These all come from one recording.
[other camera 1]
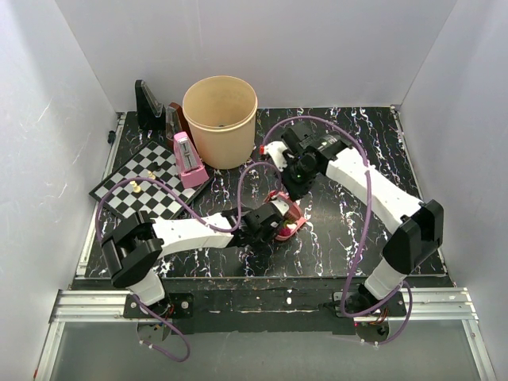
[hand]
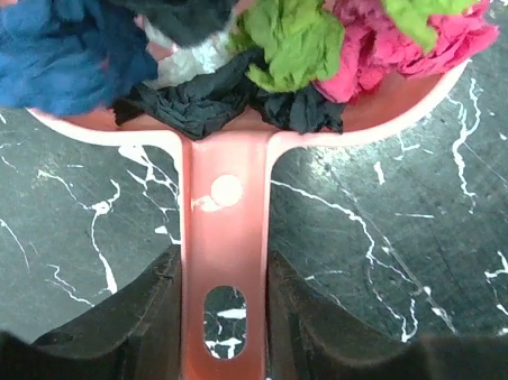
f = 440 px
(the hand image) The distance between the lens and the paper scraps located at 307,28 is 4 inches.
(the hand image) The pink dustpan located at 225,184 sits 5 inches from the camera.
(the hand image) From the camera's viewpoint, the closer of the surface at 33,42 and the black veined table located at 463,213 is the surface at 33,42.
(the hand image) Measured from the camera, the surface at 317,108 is 4 inches away.
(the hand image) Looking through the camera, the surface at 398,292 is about 7 inches away.
